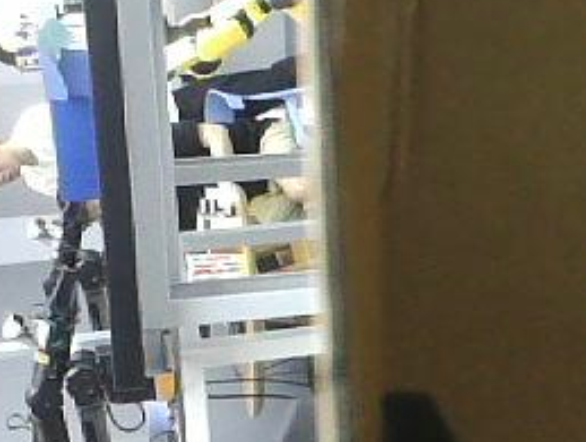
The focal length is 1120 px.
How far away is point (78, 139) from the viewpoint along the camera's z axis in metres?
2.243

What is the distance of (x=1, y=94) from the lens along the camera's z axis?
5.464 metres

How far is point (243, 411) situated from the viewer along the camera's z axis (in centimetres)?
361.8

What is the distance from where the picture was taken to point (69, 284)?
279.6cm

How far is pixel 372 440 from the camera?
0.339ft

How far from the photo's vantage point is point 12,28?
478.4 centimetres
